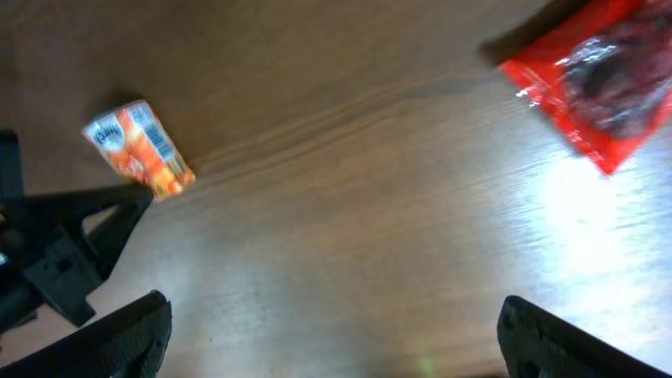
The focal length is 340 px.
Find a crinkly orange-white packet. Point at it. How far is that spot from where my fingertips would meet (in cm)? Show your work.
Where the fingertips would meet: pixel (332, 313), depth ~ 9.5 cm
Crinkly orange-white packet: pixel (129, 138), depth ~ 26.3 cm
Ahead = object depth - fingertip depth = 26.3 - 9.5 = 16.8 cm
Right of the fingertips ~ -15.8 cm
Down from the fingertips ~ -7.4 cm
Straight-line distance = sqrt(ahead**2 + right**2 + down**2) = sqrt(16.8**2 + (-15.8)**2 + (-7.4)**2) = 24.2 cm
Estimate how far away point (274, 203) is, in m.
0.300
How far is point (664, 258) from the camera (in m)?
0.275
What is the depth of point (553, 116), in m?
0.220
